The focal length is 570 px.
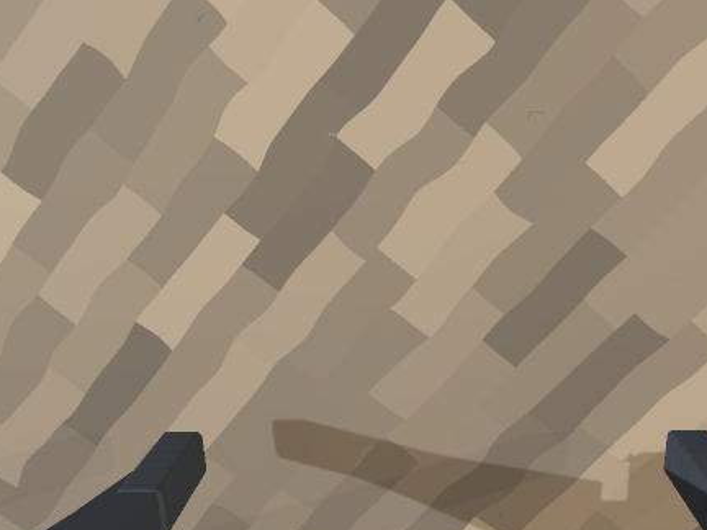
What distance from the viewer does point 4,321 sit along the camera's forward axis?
14.6cm

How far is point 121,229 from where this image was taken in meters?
0.14

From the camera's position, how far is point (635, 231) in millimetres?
120

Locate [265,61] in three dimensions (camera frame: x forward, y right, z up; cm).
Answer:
(12.0, -1.8, 4.2)

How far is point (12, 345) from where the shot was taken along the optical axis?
0.15 metres

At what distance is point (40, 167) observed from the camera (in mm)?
133

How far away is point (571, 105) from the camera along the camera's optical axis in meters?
0.11

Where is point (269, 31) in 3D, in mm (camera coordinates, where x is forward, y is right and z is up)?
(118, -17, 47)

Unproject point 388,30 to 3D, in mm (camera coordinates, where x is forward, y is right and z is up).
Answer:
(115, 7, 47)

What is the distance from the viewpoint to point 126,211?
0.439ft

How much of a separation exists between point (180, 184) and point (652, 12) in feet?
0.34

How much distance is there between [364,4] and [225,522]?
5.18 inches

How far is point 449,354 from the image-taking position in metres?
0.13

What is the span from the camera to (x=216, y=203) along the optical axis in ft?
0.43
